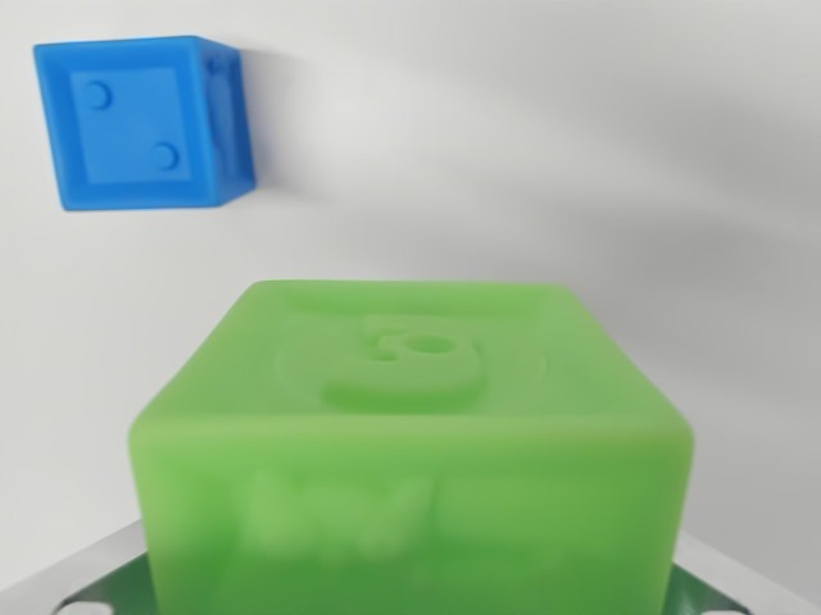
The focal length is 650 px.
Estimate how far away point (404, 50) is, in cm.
25.4
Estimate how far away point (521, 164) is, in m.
0.265
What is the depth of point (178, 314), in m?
0.285
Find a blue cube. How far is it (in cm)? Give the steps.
Location: (146, 118)
Edges: (49, 129), (245, 118)
Apparent span = sqrt((245 - 49)**2 + (129 - 118)**2) = 196 px
True span ~ 6.7 cm
Distance from the camera = focal length * true span / apparent span = 650 * 6.7 / 196 = 22.2 cm
